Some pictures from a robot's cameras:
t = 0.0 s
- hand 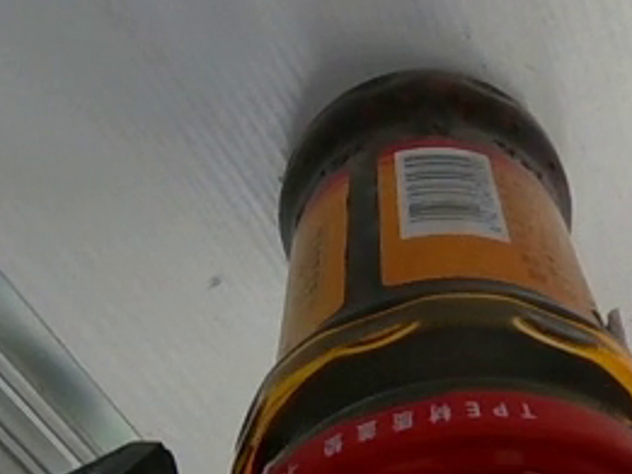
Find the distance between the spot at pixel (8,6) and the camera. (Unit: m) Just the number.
0.221
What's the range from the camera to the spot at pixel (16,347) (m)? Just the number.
0.267
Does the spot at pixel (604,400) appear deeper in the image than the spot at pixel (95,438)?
no
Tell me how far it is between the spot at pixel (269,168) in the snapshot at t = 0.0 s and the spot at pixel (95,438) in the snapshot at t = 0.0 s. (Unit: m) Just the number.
0.101
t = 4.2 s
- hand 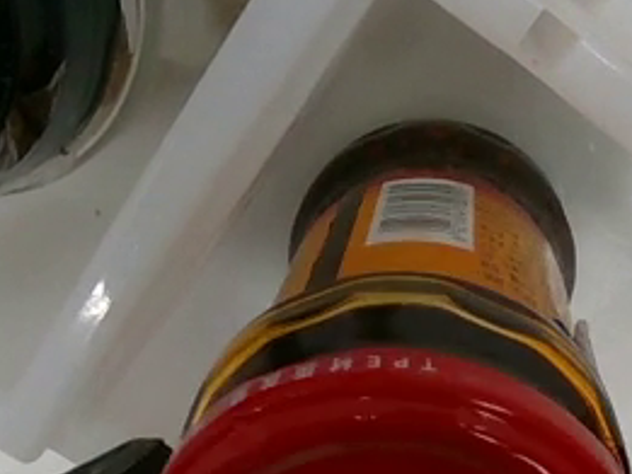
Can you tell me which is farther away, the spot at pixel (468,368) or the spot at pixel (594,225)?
spot at pixel (594,225)
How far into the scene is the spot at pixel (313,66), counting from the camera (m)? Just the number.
0.152
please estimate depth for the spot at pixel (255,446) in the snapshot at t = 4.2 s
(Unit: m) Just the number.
0.108
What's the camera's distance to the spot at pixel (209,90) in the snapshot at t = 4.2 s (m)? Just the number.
0.151
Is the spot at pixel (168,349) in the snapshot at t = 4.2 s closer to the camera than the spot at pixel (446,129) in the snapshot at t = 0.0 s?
no
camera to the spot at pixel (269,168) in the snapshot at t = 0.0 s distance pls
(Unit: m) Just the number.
0.235
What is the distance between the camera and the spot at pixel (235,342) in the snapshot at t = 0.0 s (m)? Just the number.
0.258
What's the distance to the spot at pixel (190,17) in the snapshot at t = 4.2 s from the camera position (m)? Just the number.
0.158
